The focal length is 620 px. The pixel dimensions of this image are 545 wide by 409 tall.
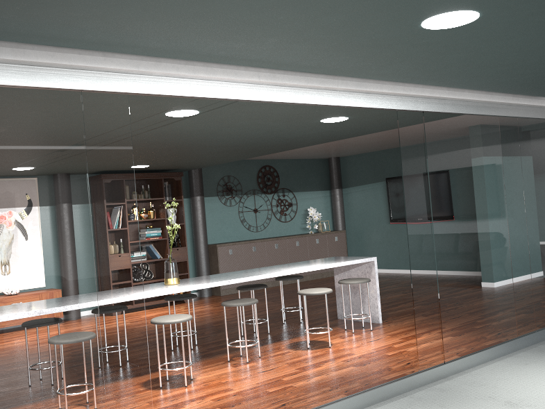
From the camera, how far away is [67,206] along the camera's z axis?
2.72 meters

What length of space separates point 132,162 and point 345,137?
4.33 m

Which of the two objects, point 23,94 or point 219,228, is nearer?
point 23,94

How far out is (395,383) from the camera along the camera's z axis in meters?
4.02

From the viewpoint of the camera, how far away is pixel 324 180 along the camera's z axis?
1198 centimetres

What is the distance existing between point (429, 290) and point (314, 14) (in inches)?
97.5

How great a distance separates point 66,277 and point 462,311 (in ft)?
9.87

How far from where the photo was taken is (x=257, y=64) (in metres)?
3.24

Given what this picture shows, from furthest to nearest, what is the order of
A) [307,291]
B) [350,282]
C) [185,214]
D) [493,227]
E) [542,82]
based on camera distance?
[185,214], [350,282], [307,291], [493,227], [542,82]

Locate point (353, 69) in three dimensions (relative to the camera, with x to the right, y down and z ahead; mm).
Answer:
(465, -778, 3569)

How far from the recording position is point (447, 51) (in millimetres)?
3341

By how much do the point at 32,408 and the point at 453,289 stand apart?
3.05m

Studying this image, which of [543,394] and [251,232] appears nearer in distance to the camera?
[543,394]

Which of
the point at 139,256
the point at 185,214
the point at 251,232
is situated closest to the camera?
the point at 139,256

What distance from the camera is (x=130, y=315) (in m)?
2.89

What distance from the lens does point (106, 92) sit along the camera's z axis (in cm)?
288

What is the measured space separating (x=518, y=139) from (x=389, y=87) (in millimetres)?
1754

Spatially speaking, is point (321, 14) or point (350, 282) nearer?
point (321, 14)

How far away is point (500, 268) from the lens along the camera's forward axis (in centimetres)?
493

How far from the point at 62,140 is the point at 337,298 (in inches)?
188

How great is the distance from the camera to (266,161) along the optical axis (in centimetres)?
1107

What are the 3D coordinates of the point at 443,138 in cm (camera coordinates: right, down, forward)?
(124, -48, 456)

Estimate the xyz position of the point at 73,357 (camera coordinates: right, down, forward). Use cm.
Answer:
(-88, 68, 269)
